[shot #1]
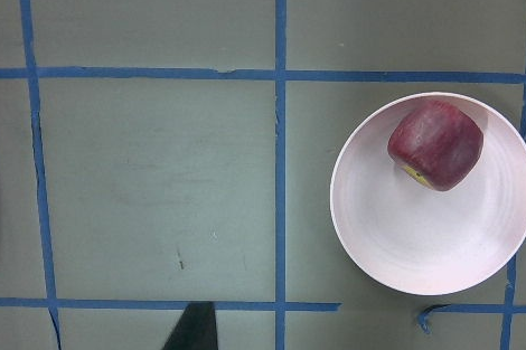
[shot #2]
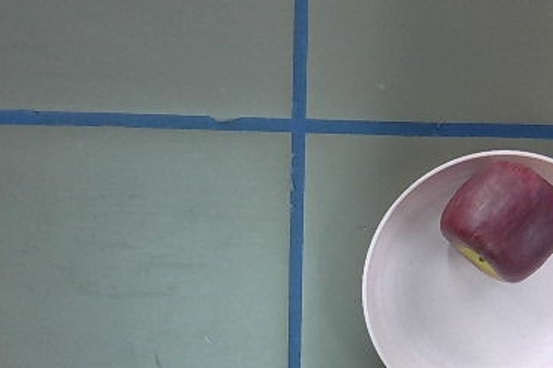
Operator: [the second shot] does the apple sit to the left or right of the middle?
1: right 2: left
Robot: 1: right
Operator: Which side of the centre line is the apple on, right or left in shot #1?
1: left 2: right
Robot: 2: right
